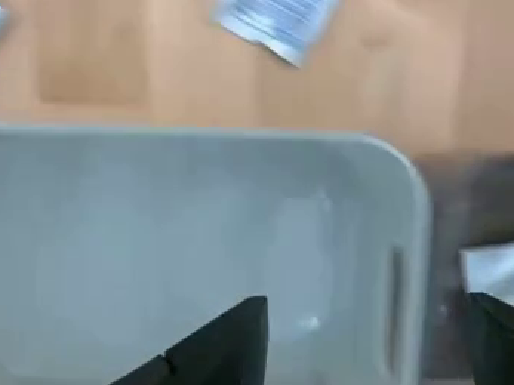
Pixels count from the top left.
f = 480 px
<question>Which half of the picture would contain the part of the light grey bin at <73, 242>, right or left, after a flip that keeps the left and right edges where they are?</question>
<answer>Left</answer>
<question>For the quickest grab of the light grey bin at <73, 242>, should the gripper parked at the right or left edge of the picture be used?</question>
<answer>Left</answer>
